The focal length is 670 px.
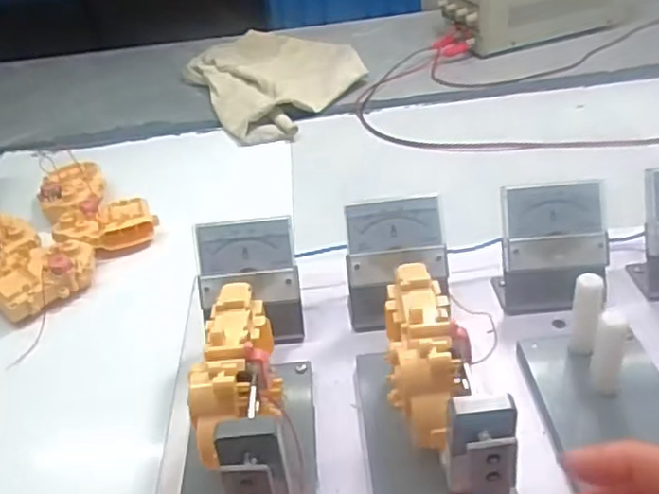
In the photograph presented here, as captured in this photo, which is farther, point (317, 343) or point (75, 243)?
point (75, 243)

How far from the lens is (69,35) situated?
2.078 meters

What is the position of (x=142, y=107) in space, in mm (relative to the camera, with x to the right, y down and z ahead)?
(-280, -209, 999)

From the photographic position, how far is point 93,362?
58.1 centimetres

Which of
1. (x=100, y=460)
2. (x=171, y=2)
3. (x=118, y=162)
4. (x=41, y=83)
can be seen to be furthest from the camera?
(x=171, y=2)

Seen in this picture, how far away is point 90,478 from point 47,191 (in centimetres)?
31.7

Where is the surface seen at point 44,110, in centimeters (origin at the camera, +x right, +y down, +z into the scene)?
(-44.6, -21.4, 103.9)

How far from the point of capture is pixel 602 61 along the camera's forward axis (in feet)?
3.298

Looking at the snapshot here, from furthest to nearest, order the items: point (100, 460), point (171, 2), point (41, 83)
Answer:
point (171, 2) > point (41, 83) > point (100, 460)

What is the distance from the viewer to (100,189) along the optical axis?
743mm

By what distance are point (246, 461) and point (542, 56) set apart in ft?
3.020

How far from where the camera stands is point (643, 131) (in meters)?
0.816

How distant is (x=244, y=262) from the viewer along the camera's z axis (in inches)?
17.00

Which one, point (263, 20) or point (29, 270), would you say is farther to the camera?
point (263, 20)

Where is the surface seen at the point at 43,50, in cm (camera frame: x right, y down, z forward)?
(-89.3, -61.2, 207.3)

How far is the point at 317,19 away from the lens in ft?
6.966

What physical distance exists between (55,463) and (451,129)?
0.586 m

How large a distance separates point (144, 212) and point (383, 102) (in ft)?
1.306

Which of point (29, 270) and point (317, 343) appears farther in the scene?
point (29, 270)

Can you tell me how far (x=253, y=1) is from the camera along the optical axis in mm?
2080

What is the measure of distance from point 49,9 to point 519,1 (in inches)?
61.75

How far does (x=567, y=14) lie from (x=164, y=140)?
64.8 cm

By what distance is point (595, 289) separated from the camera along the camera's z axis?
377 mm
